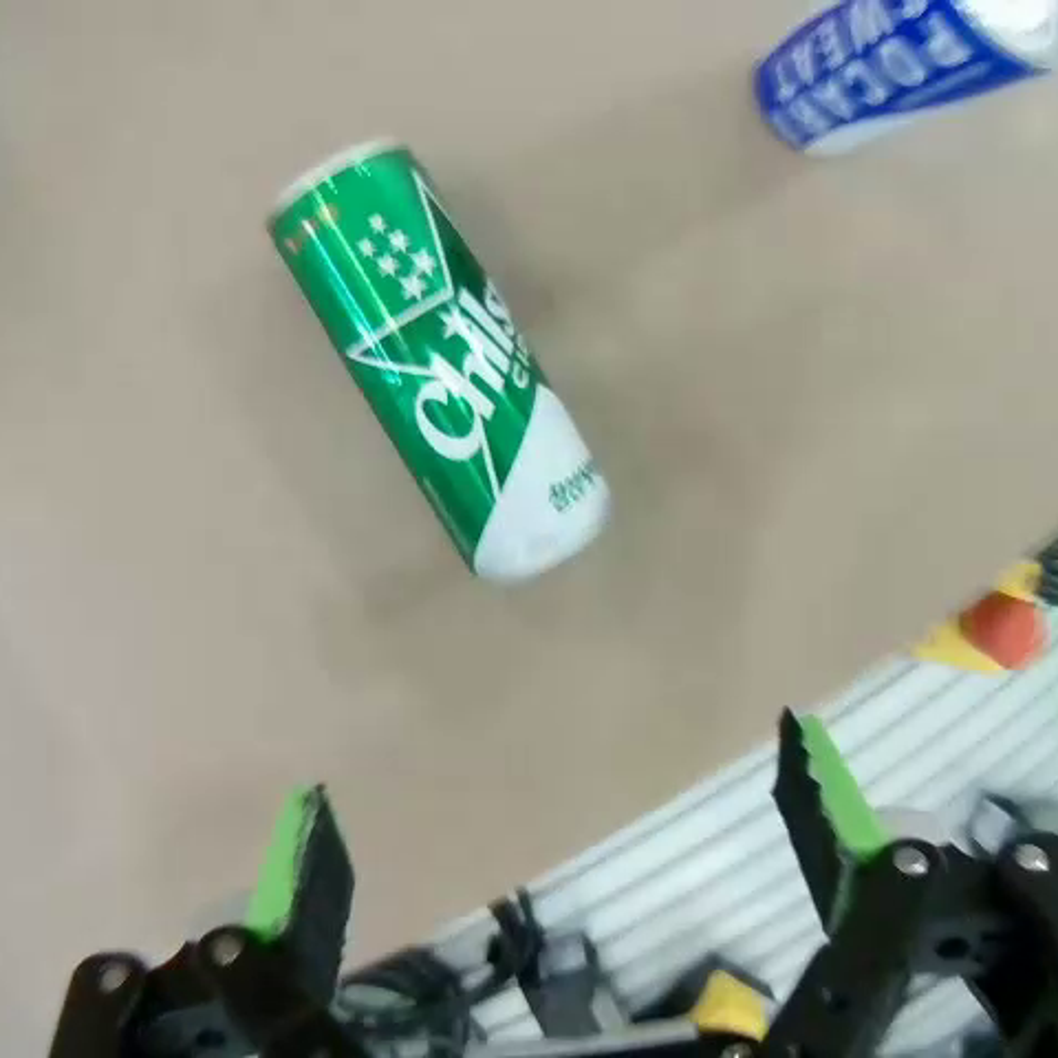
Suppose the green can near (439, 397) gets towed away from the blue can near (913, 49). Which side of the green can near (439, 397) is at the front, right or left?
left
If I'm facing the camera, should I look to my left or right of the blue can near (913, 49) to find the green can near (439, 397)?
right
